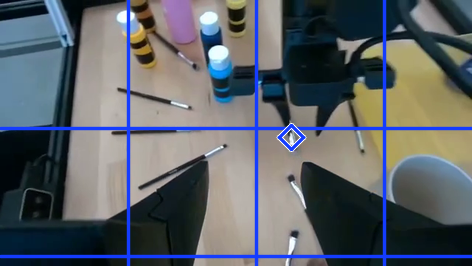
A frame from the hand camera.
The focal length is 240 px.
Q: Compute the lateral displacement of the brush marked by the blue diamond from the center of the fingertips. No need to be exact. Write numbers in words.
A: Three inches right.
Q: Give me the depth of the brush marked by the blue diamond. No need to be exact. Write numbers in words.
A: Fourteen inches.
